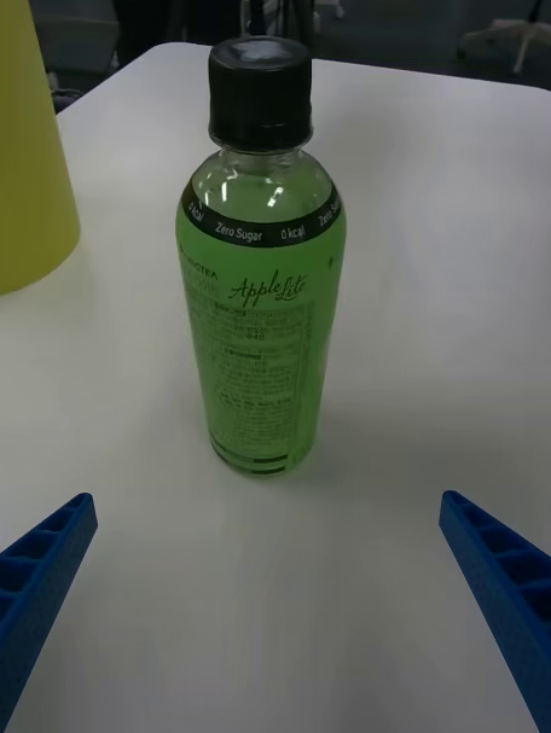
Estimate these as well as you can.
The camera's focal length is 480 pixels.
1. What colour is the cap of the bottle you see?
The bottle's cap is black.
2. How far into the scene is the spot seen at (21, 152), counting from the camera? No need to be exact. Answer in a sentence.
The range from the camera to the spot seen at (21, 152) is 32 centimeters.
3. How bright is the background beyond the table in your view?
Dark and dimly lit.
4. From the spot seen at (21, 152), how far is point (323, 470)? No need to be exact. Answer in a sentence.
The vector from the spot seen at (21, 152) to point (323, 470) has a length of 29 centimeters.
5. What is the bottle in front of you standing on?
The bottle is standing on a white table.
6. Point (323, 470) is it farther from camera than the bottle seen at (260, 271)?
yep
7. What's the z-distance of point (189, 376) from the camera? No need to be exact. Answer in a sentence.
From the viewpoint of this photo, point (189, 376) is 32 centimeters away.
